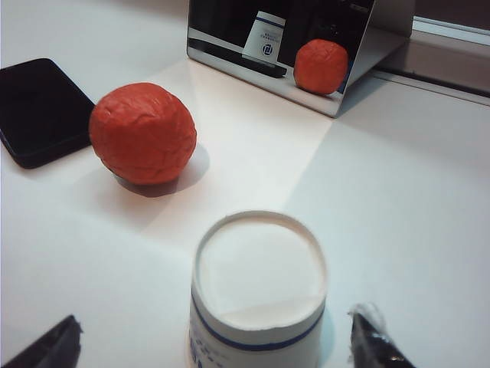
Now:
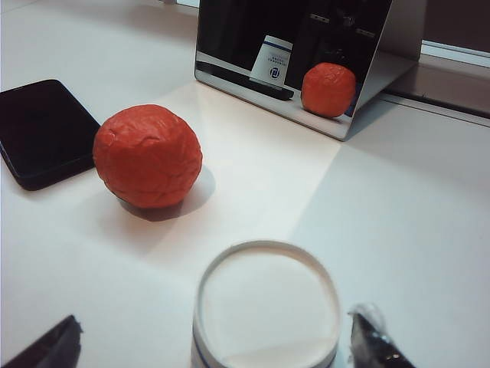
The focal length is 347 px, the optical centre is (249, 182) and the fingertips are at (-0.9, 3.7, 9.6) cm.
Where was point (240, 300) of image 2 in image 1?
[235, 265]
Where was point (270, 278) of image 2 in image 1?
[263, 245]
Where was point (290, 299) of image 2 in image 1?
[281, 263]
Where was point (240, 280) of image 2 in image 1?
[234, 246]
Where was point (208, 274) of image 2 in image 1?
[204, 242]
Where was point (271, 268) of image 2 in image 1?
[264, 236]
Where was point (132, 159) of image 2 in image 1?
[128, 136]
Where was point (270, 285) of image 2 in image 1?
[263, 251]
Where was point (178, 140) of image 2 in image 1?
[172, 118]
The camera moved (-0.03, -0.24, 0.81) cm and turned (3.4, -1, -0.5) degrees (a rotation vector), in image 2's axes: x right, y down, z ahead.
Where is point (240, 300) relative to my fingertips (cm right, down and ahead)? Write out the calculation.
Match in image 1: (235, 265)
Lens distortion: small
Without the rotation = (235, 265) rotated by (-3.4, 1, 0.5) degrees = (240, 287)
Parallax in y = 287 - 300 = -13 px
Pixels from centre = 287 - 182 = 105 px
Depth = (focal length * move down - pixels from centre * move ahead) / parallax = (347 * (-0.24) - 105 * 0.81) / (-13) = (-83.28 - 85.05) / (-13) = -168.33 / (-13) = 12.9 cm
Right of the camera = (x - centre x) * depth / focal length = (240 - 249) * 12.9 / 347 = -0.3 cm
Down from the camera = (y - centre y) * depth / focal length = (300 - 182) * 12.9 / 347 = 4.4 cm
From the fingertips = (right, down, depth) - fingertips = (-0.3, 4.4, 12.9) - (-0.9, 3.7, 9.6) = (0.6, 0.7, 3.3) cm
Between the fingers? no
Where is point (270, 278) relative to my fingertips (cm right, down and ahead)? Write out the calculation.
Match in image 1: (263, 245)
Lens distortion: small
Without the rotation = (263, 245) rotated by (-3.4, 1, 0.5) degrees = (269, 267)
Parallax in y = 267 - 278 = -11 px
Pixels from centre = 267 - 182 = 85 px
Depth = (focal length * move down - pixels from centre * move ahead) / parallax = (347 * (-0.24) - 85 * 0.81) / (-11) = (-83.28 - 68.85) / (-11) = -152.13 / (-11) = 13.8 cm
Right of the camera = (x - centre x) * depth / focal length = (270 - 249) * 13.8 / 347 = 0.8 cm
Down from the camera = (y - centre y) * depth / focal length = (278 - 182) * 13.8 / 347 = 3.8 cm
From the fingertips = (right, down, depth) - fingertips = (0.8, 3.8, 13.8) - (-0.9, 3.7, 9.6) = (1.7, 0.1, 4.2) cm
Between the fingers? no
